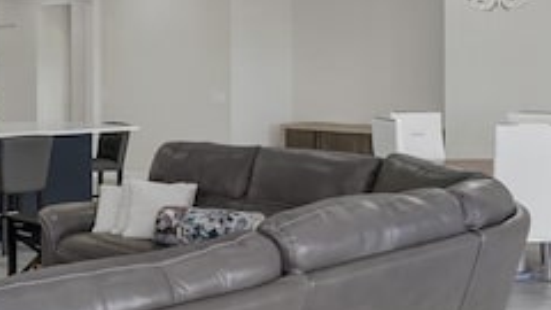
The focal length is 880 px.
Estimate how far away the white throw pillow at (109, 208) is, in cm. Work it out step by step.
Endpoints: (114, 184), (108, 234)
Actual span ≈ 26.7 cm
Span in pixels = √((114 - 108)² + (234 - 184)²) = 50 px
Distance from the camera = focal length · actual span / span in pixels = 880 · 26.7 / 50 = 469.9 cm
